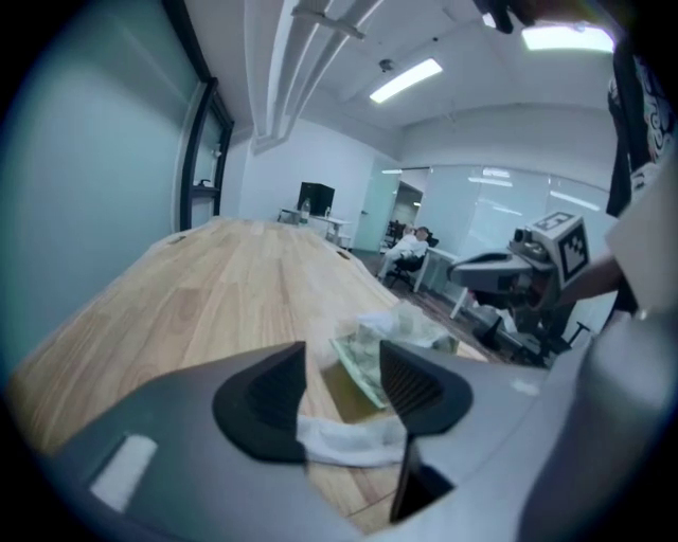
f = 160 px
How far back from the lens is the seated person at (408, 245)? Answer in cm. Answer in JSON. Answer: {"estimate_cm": 249.1}
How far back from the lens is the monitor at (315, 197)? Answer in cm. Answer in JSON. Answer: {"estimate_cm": 235.7}
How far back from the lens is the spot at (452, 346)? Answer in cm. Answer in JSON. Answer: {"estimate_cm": 19.1}
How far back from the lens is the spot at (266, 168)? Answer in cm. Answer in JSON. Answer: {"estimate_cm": 258.6}
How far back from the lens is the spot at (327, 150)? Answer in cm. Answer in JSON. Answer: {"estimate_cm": 292.9}
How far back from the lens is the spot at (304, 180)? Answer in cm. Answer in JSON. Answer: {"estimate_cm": 296.4}
